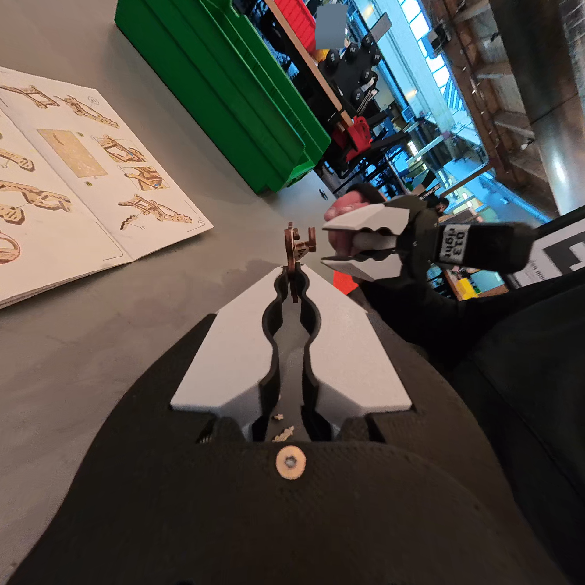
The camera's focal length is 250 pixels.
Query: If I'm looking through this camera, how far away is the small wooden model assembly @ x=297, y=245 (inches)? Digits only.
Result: 5.4
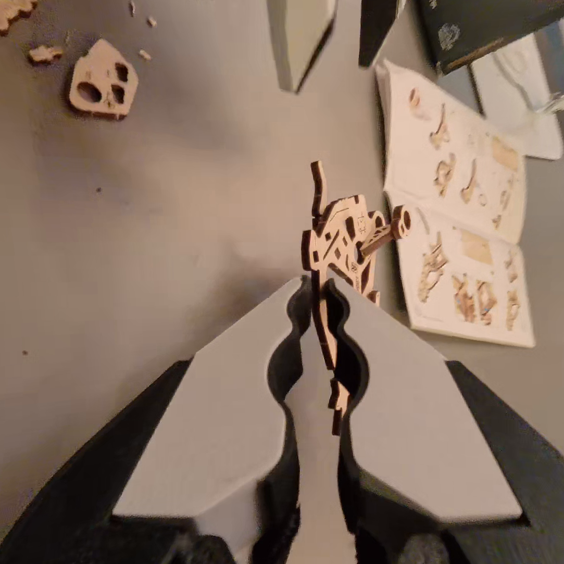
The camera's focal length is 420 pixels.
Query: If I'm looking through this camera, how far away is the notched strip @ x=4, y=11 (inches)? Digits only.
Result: 6.2
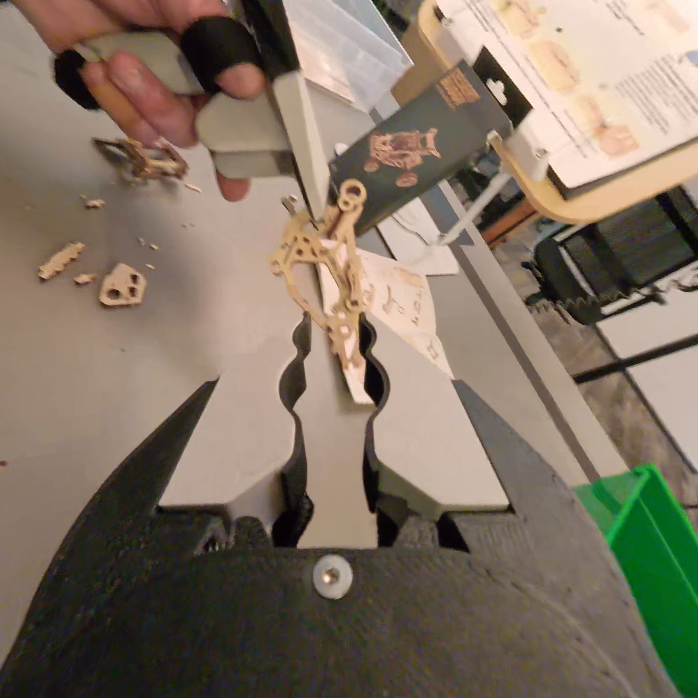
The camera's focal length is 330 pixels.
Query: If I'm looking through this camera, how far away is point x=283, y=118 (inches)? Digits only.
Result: 6.2
